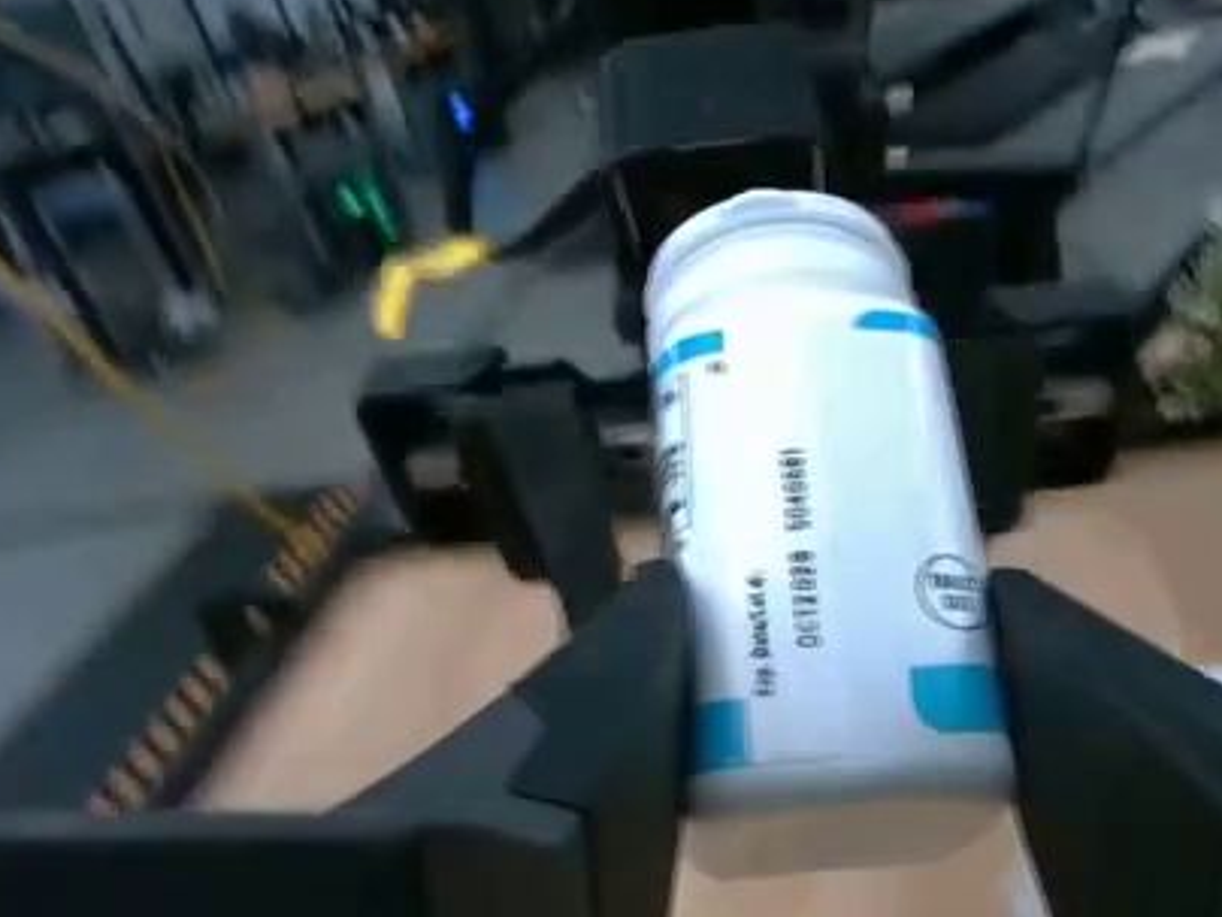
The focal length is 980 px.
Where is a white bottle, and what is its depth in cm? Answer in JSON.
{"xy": [821, 528], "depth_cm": 10.0}
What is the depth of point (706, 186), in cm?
19.9
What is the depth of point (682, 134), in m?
0.20
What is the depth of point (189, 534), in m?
2.81
